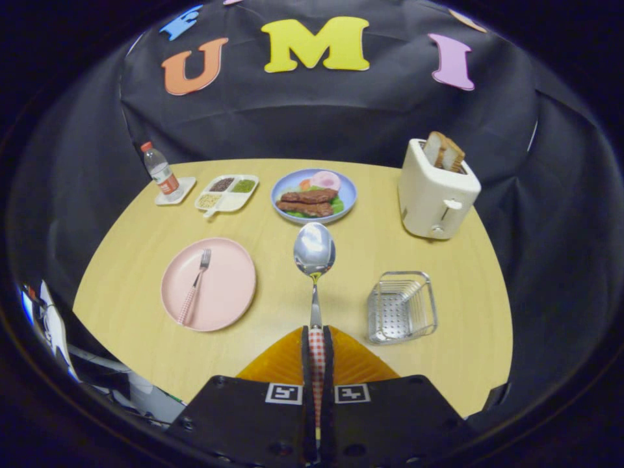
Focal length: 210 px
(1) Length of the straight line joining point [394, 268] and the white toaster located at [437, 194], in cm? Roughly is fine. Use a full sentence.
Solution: The estimated distance from the white toaster located at [437, 194] to point [394, 268] is 18cm.
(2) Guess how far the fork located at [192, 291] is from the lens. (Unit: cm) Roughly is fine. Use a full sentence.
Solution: The range from the camera to the fork located at [192, 291] is 33cm.
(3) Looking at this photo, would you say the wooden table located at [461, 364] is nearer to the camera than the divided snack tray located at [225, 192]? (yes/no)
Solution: yes
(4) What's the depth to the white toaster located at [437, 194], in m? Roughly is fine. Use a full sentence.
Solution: In this image, the depth of the white toaster located at [437, 194] is roughly 0.32m.
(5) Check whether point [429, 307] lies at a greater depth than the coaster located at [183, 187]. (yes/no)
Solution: no
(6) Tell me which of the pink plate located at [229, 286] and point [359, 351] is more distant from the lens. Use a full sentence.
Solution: Of the two, the pink plate located at [229, 286] and point [359, 351], the farther is the pink plate located at [229, 286].
